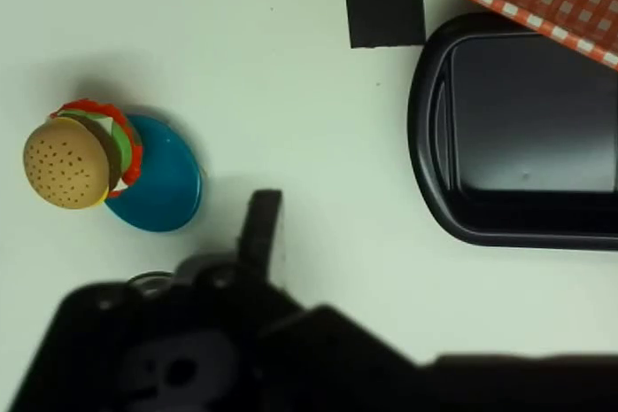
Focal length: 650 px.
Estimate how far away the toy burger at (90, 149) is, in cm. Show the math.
True span ≈ 7.8 cm
Edges: (35, 190), (129, 122)
Span in the image = √((129 − 35)² + (190 − 122)²) = 116 px
Depth = focal length × true span ÷ span in the image = 650 × 7.8 ÷ 116 = 43.7 cm
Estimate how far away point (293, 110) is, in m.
0.458
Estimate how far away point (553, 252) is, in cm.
44.7
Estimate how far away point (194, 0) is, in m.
0.449
